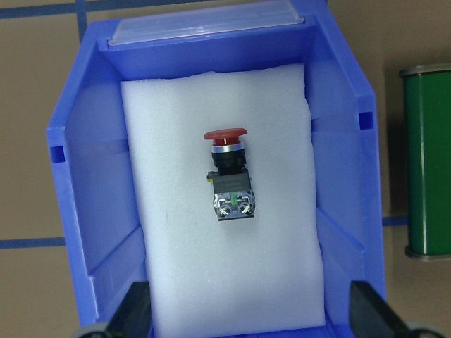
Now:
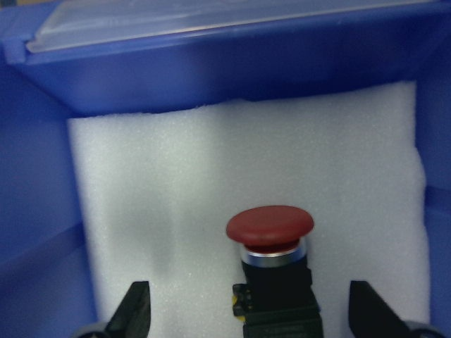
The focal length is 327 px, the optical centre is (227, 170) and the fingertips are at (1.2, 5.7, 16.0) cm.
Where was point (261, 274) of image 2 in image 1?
[220, 156]
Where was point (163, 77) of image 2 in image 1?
[172, 59]
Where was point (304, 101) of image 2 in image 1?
[245, 73]
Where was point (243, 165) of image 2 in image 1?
[214, 108]
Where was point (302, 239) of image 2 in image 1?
[241, 139]
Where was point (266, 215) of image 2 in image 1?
[224, 130]
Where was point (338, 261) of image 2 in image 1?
[265, 160]
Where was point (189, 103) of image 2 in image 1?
[185, 73]
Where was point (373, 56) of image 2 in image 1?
[277, 50]
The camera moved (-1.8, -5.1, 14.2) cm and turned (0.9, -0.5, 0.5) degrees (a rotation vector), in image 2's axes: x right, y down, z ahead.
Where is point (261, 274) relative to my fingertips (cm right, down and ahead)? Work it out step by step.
In image 1: (220, 156)
Lens distortion: small
Corrected for the turn = (220, 156) rotated by (-0.9, 0.5, -0.5) degrees = (223, 161)
Disparity in y = 161 - 274 = -113 px
Pixels from centre = 161 - 170 = -9 px
Depth = (focal length * move down - pixels from centre * move ahead) / disparity = (327 * (-5.1) - (-9) * 14.2) / (-113) = (-1667.7 - (-127.8)) / (-113) = -1539.9 / (-113) = 13.6 cm
Right of the camera = (x - centre x) * depth / focal length = (261 - 227) * 13.6 / 327 = 1.4 cm
Down from the camera = (y - centre y) * depth / focal length = (274 - 170) * 13.6 / 327 = 4.3 cm
Offset = (right, down, depth) - fingertips = (1.4, 4.3, 13.6) - (1.2, 5.7, 16.0) = (0.2, -1.4, -2.4) cm
Between the fingers? maybe
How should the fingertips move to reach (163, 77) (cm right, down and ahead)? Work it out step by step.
In image 1: (172, 59)
Lens distortion: small
Corrected for the turn = (172, 59) rotated by (-0.9, 0.5, -0.5) degrees = (174, 65)
Disparity in y = 65 - 77 = -12 px
Pixels from centre = 65 - 170 = -105 px
Depth = (focal length * move down - pixels from centre * move ahead) / disparity = (327 * (-5.1) - (-105) * 14.2) / (-12) = (-1667.7 - (-1491)) / (-12) = -176.7 / (-12) = 14.7 cm
Right of the camera = (x - centre x) * depth / focal length = (163 - 227) * 14.7 / 327 = -2.9 cm
Down from the camera = (y - centre y) * depth / focal length = (77 - 170) * 14.7 / 327 = -4.2 cm
Offset = (right, down, depth) - fingertips = (-2.9, -4.2, 14.7) - (1.2, 5.7, 16.0) = (-4.1, -9.9, -1.3) cm
Between the fingers? no
